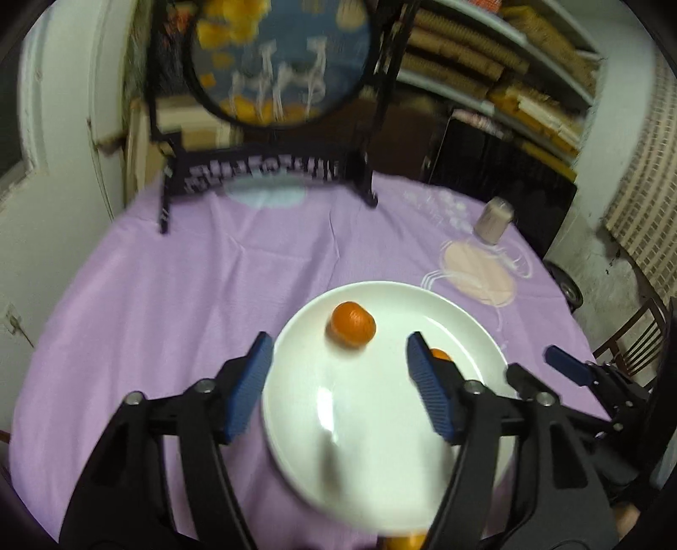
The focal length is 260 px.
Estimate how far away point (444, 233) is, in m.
0.478
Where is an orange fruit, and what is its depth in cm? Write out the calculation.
Pixel: (351, 323)
Edge pixels: (335, 308), (368, 342)
Size in the image = √((368 - 335)² + (342 - 308)²) = 47 px
Real size ≈ 4.4 cm
Depth = focal length · real size / size in the image = 260 · 4.4 / 47 = 24.3 cm
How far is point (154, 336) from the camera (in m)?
0.212
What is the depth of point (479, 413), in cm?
6.0
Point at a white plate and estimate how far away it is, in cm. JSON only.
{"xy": [353, 440], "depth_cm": 18.6}
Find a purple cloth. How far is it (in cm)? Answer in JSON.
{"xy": [156, 310], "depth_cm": 23.4}
